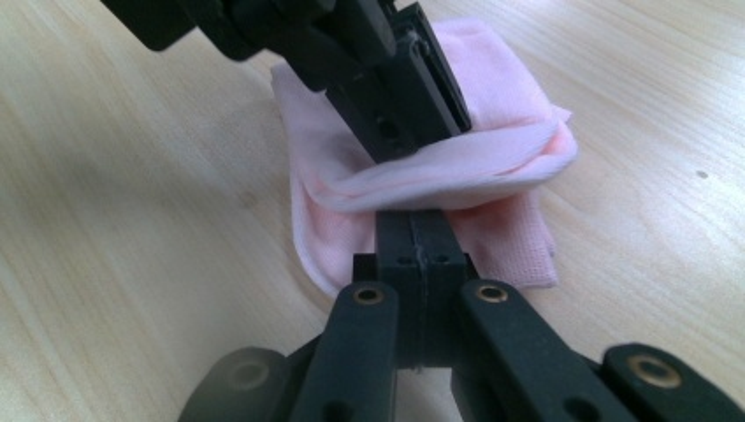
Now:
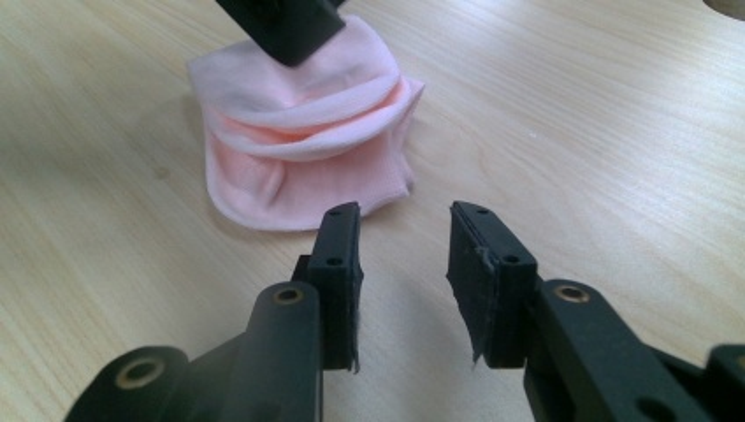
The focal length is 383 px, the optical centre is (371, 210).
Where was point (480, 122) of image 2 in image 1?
[631, 153]
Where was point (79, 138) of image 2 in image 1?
[150, 146]
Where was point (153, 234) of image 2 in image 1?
[242, 286]
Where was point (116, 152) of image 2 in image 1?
[193, 167]
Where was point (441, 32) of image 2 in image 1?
[567, 28]
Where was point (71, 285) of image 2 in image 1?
[146, 351]
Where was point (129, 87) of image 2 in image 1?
[203, 81]
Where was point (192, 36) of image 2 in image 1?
hidden
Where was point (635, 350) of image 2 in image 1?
on the gripper
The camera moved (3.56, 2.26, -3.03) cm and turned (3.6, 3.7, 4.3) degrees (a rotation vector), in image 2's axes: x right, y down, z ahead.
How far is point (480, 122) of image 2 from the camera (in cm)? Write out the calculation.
Match in image 1: (631, 153)
Lens distortion: small
With the camera's turn undone = (631, 153) rotated by (-3.6, -3.7, -4.3) degrees = (591, 162)
Disparity in x = 591 - 480 = 111 px
Pixels from centre = 591 - 371 = 220 px
Depth = (focal length * move right - pixels from centre * move ahead) / disparity = (383 * 3.56 - 220 * (-3.03)) / 111 = (1363.48 - (-666.6)) / 111 = 2030.08 / 111 = 18.3 cm
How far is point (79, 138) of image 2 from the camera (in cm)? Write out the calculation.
Match in image 1: (150, 146)
Lens distortion: small
With the camera's turn undone = (150, 146) rotated by (-3.6, -3.7, -4.3) degrees = (114, 187)
Disparity in y = 187 - 138 = 49 px
Pixels from centre = 187 - 210 = -23 px
Depth = (focal length * move down - pixels from centre * move ahead) / disparity = (383 * 2.26 - (-23) * (-3.03)) / 49 = (865.58 - 69.69) / 49 = 795.89 / 49 = 16.2 cm
